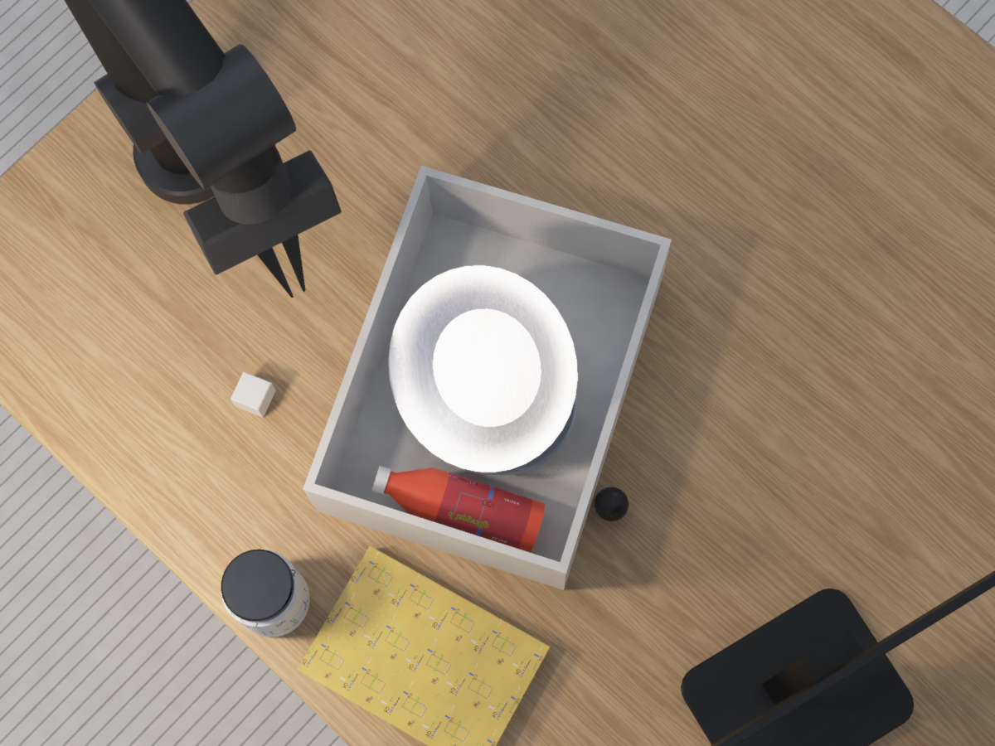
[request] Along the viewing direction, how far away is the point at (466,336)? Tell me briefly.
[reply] About 1.81 m from the camera.
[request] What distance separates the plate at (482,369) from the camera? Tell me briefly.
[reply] About 1.80 m from the camera.
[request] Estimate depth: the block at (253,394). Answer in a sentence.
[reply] It's roughly 1.87 m from the lens.
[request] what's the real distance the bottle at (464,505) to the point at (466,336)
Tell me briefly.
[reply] Somewhere around 0.19 m.
